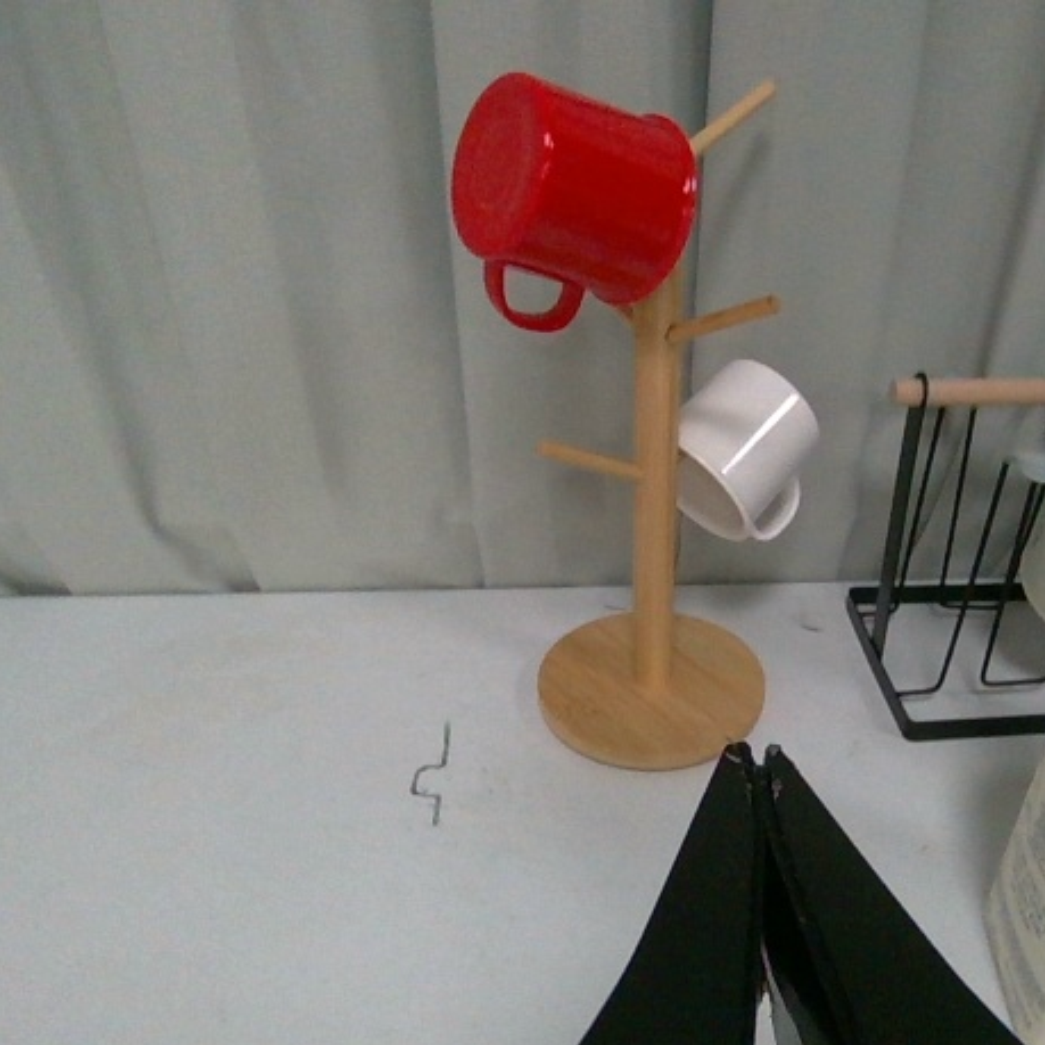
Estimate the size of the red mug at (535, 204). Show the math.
Actual size ≈ 9.1 cm
Endpoints: (452, 178), (682, 250)
Size in the image = sqrt((682 - 452)^2 + (250 - 178)^2) = 241 px
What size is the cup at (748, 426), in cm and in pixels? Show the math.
Actual size ≈ 9.1 cm
Endpoints: (718, 533), (766, 365)
Size in the image = sqrt((766 - 718)^2 + (533 - 365)^2) = 175 px
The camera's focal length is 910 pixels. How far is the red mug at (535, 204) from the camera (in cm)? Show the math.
Distance from the camera = focal length * actual size / size in the image = 910 * 9.1 / 241 = 34.4 cm
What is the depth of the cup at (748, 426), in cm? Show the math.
Distance from the camera = focal length * actual size / size in the image = 910 * 9.1 / 175 = 47.3 cm
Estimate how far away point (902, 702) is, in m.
0.505
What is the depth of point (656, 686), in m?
0.493
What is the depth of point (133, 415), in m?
0.503
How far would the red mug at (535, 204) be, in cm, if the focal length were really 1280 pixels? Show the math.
Distance from the camera = focal length * actual size / size in the image = 1280 * 9.1 / 241 = 48.3 cm
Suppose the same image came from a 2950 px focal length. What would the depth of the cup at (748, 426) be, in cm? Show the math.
Distance from the camera = focal length * actual size / size in the image = 2950 * 9.1 / 175 = 153.4 cm
